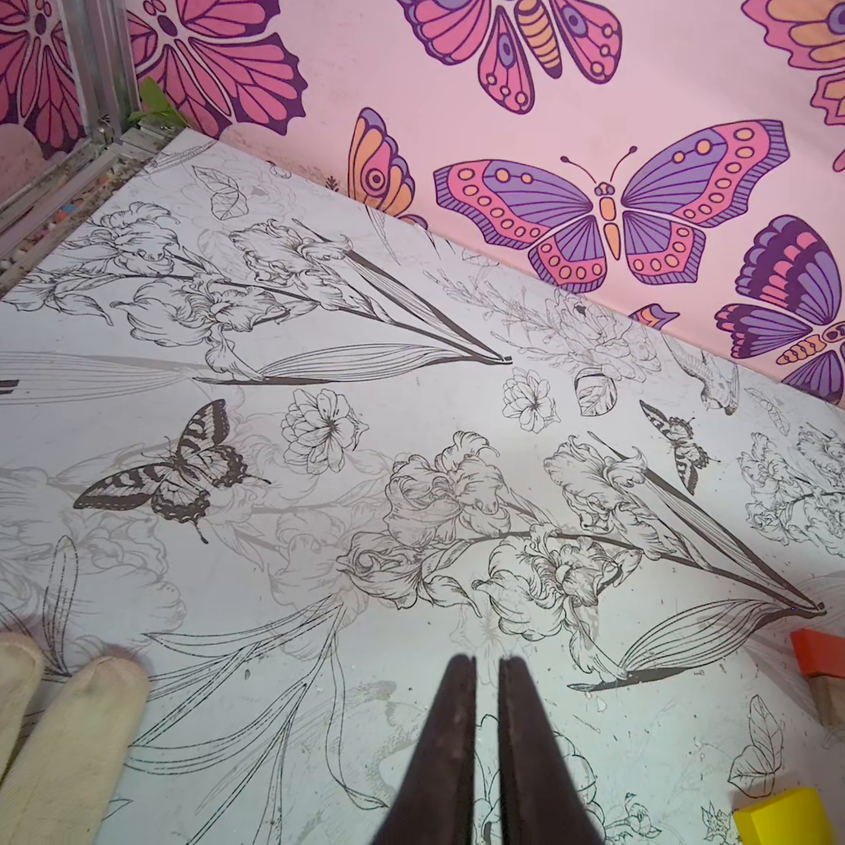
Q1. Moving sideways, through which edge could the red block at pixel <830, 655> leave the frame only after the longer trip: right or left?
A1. left

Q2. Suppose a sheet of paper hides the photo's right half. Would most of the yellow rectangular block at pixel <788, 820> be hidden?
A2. yes

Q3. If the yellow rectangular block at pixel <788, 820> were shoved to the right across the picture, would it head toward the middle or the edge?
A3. the edge

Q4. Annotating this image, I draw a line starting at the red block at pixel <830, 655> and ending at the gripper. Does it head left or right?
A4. left

